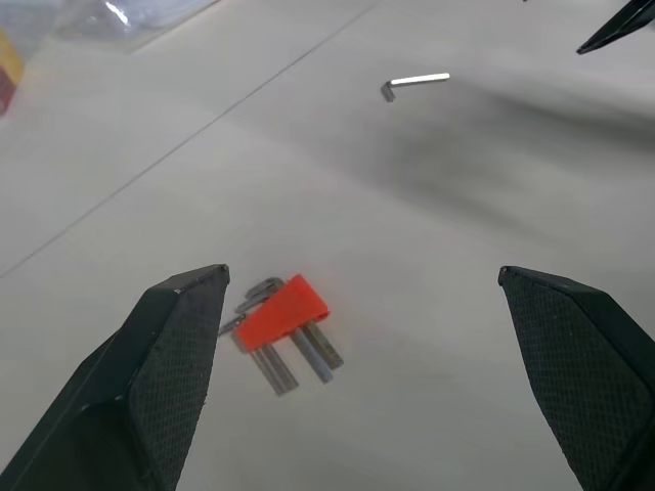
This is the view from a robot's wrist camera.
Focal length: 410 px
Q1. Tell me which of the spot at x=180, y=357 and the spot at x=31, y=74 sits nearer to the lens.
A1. spot at x=180, y=357

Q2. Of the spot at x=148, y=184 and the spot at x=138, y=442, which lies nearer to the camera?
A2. spot at x=138, y=442

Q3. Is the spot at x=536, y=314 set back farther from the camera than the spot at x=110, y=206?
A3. no

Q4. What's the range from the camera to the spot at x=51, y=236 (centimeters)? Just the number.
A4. 27.3

